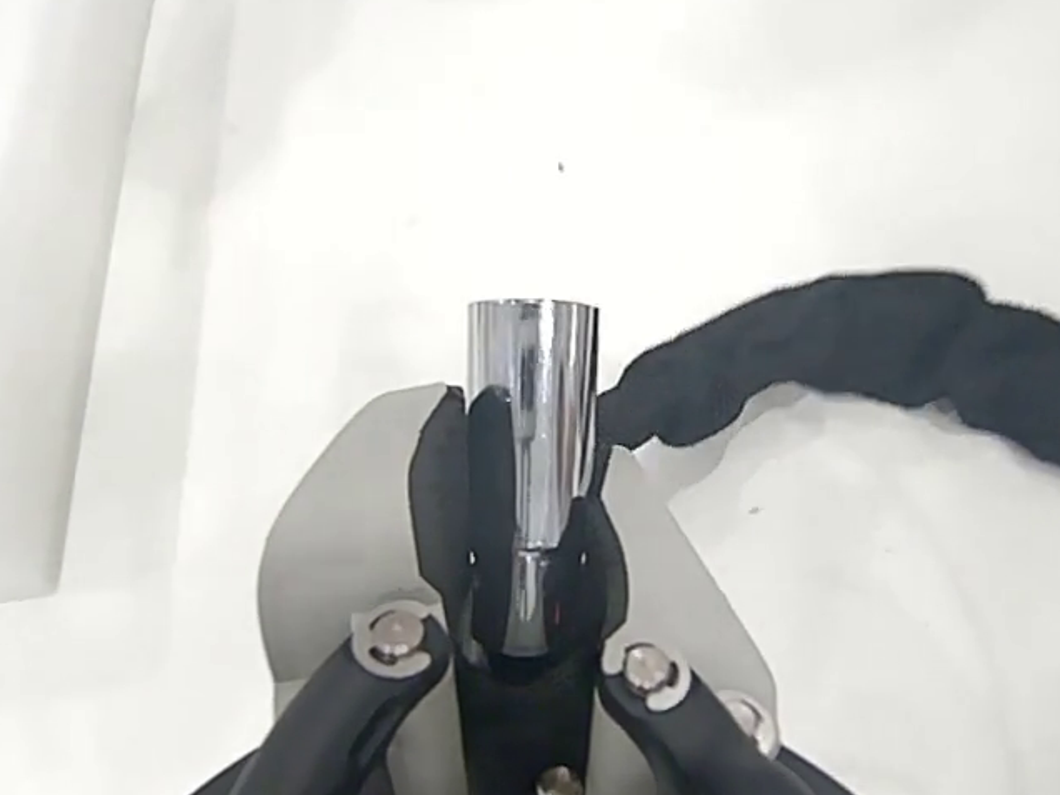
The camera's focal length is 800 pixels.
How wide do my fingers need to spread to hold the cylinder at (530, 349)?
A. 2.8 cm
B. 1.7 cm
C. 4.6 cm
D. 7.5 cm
B
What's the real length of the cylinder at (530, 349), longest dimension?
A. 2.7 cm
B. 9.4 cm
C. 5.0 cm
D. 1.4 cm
C
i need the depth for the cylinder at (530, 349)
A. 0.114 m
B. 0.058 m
A
